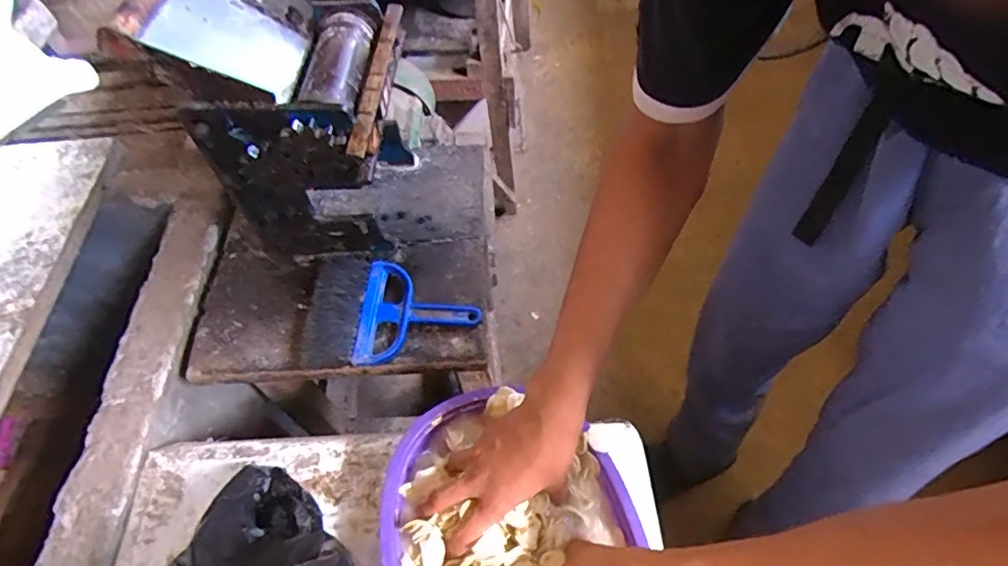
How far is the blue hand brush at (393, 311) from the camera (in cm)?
66.8
